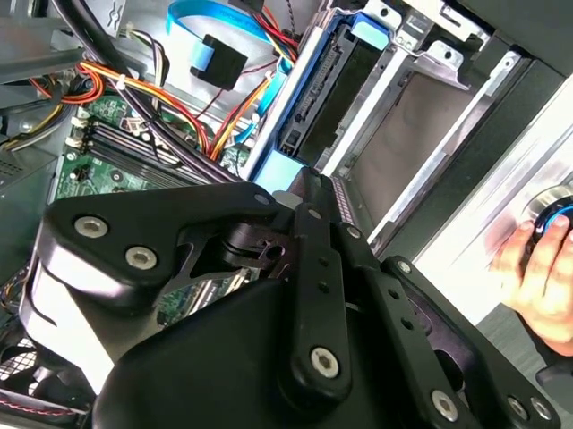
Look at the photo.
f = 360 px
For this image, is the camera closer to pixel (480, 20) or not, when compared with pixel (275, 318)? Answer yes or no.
No.
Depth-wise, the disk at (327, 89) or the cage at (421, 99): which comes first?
disk
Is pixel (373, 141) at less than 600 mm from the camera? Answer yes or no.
Yes.
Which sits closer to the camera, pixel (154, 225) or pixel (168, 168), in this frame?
pixel (154, 225)
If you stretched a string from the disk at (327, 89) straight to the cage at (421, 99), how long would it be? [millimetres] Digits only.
117
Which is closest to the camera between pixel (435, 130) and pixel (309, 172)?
pixel (309, 172)
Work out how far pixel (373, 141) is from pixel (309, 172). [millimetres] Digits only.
188
